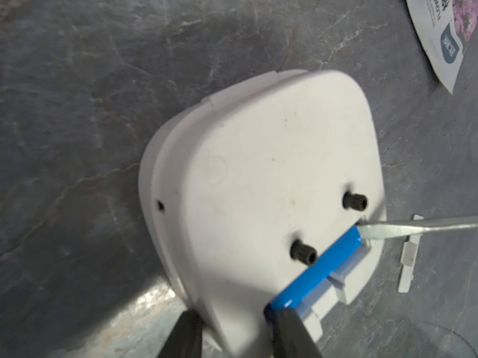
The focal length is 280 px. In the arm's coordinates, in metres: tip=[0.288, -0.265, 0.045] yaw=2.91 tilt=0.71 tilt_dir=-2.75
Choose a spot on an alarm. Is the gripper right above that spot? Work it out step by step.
Alarm: pixel (263, 176)
Spot straight below the gripper: (233, 323)
Offset right in the picture ≈ 0.004 m
Offset up in the picture ≈ 0.047 m
Picture right, in the arm's axes = (cos(yaw), sin(yaw)) = (cos(2.91), sin(2.91)) = (-0.973, 0.230)
Picture up, in the arm's axes = (-sin(yaw), cos(yaw)) = (-0.230, -0.973)
Move = offset right × picture right + offset up × picture up = 0.004 × (-0.973, 0.230) + 0.047 × (-0.230, -0.973) = (-0.015, -0.045) m
Target = tip + move = (0.288, -0.265) + (-0.015, -0.045) = (0.273, -0.310) m
Length of the move = √((-0.015)² + (-0.045)²) = 0.047 m
Lined up (within 0.02 m)? 0.047 ≥ 0.02, so no
